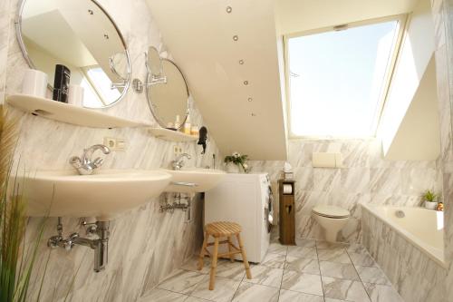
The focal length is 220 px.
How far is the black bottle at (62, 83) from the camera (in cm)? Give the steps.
Edge pixels: (63, 64), (59, 101)
Physical size ≈ 17.8 cm
Apparent size = √((63 − 59)² + (101 − 64)²) = 37 px
Depth = focal length × physical size ÷ apparent size = 220 × 17.8 ÷ 37 = 105.8 cm
